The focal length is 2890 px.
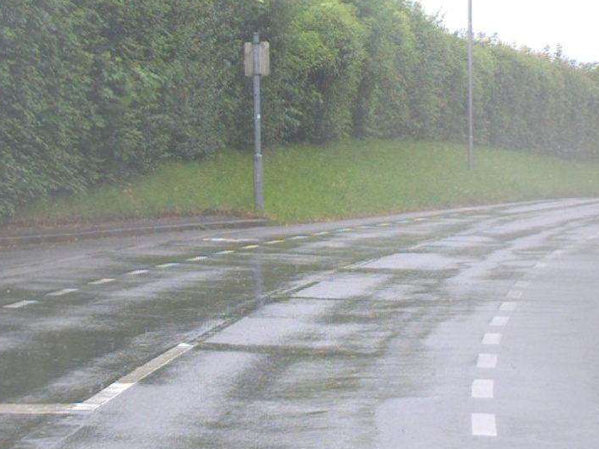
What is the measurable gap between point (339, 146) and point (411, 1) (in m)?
5.62

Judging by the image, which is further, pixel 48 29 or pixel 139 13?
pixel 139 13

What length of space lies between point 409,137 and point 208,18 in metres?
24.6

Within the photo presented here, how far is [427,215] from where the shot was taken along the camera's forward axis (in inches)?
2351

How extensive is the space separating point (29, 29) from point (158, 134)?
7316 millimetres

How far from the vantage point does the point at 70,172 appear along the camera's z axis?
4378cm

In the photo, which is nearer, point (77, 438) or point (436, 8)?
point (77, 438)

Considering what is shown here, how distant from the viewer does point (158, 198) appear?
4721 cm

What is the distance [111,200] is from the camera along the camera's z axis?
4541cm

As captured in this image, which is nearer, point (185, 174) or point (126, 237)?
point (126, 237)

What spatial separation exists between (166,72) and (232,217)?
457cm

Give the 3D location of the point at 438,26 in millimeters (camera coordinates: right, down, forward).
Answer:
(3715, -5257, 76994)

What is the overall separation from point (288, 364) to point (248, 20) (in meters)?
6.74

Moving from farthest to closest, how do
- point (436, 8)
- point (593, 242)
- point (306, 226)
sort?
point (436, 8)
point (306, 226)
point (593, 242)

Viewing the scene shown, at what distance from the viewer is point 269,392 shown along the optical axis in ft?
169

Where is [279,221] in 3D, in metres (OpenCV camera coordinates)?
(-0.35, -0.05, 50.75)

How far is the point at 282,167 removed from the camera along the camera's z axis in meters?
51.0

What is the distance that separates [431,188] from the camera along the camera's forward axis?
64.3 m

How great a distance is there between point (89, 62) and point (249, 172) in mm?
9276

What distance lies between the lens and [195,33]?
4925 centimetres

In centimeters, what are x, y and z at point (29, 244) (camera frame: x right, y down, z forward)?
(-367, 28, 3944)

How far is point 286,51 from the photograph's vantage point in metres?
51.0

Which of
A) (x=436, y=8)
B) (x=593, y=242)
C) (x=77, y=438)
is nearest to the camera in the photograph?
(x=593, y=242)
